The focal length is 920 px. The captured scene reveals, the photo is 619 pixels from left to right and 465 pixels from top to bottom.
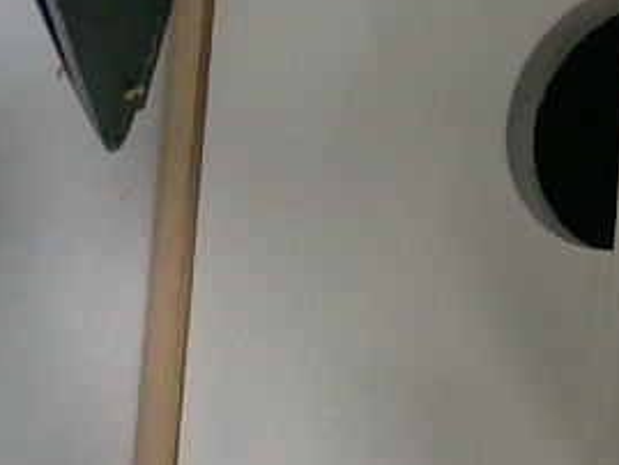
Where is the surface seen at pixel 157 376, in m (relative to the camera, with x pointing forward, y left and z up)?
(0.215, 0.036, -0.034)

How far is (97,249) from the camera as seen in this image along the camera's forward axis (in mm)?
214

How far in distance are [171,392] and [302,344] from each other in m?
0.05

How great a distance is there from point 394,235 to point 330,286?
0.71 inches

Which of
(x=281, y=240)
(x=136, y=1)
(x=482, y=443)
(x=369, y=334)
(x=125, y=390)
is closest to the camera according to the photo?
(x=136, y=1)

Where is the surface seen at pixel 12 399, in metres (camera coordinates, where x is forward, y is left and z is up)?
(0.197, 0.065, -0.037)

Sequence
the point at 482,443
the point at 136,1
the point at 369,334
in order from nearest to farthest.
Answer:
1. the point at 136,1
2. the point at 482,443
3. the point at 369,334

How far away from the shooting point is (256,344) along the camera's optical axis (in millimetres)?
193

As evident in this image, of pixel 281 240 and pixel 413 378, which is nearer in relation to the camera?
pixel 413 378

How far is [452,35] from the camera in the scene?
16.6 cm

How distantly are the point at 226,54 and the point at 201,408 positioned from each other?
0.08 metres

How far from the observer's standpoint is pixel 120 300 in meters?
0.22

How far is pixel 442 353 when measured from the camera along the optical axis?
6.19 inches

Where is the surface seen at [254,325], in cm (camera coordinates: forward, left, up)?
(19.4, 1.2, -2.0)

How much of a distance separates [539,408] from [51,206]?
11.9cm

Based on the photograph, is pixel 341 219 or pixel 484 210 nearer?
pixel 484 210

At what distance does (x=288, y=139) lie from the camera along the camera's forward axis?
7.64 inches

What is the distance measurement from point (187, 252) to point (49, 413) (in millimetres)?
48

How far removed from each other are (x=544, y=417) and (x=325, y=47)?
8.9cm

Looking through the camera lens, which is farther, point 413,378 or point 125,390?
point 125,390

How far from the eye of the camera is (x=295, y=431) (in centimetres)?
18.0

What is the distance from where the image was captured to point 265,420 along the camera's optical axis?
187 millimetres

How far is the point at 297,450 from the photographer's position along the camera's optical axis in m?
0.18
